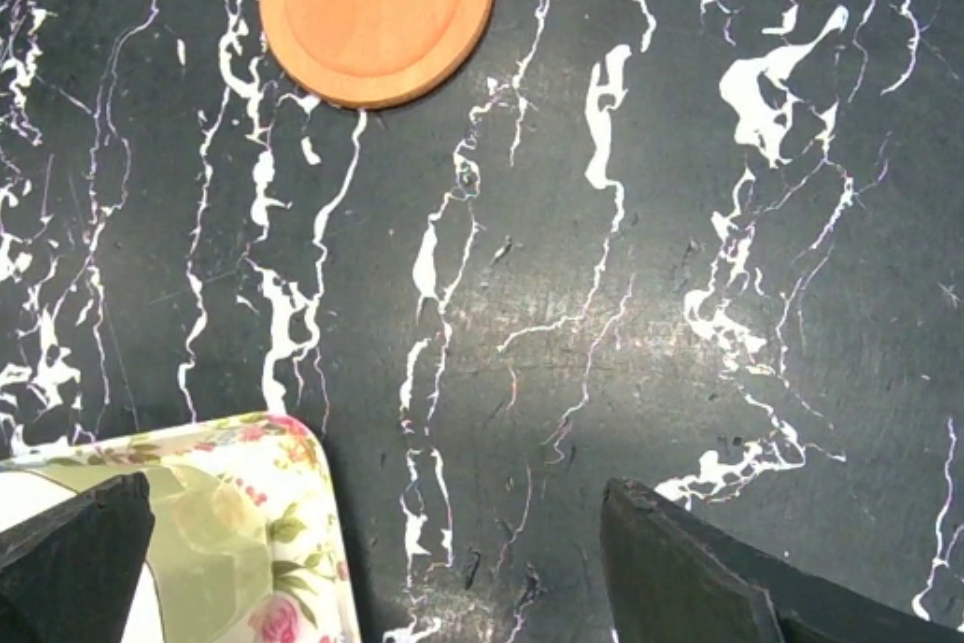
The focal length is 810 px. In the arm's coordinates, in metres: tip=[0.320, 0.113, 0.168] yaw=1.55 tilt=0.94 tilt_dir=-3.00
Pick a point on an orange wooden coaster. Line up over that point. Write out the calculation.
Orange wooden coaster: pixel (372, 6)
Spot straight below the gripper: (472, 466)
Error right in the image ≈ -0.035 m
Error up in the image ≈ 0.172 m
Image right, in the arm's axes = (cos(yaw), sin(yaw)) = (cos(1.55), sin(1.55)) = (0.021, 1.000)
Image up, in the arm's axes = (-sin(yaw), cos(yaw)) = (-1.000, 0.021)
Move = error right * image right + error up * image up = -0.035 * (0.021, 1.000) + 0.172 * (-1.000, 0.021) = (-0.173, -0.031) m
Goal = tip + move = (0.320, 0.113) + (-0.173, -0.031) = (0.147, 0.082) m
Distance to move = sqrt((-0.173)^2 + (-0.031)^2) = 0.176 m
Already lined up (within 0.02 m)? 0.176 >= 0.02, so no
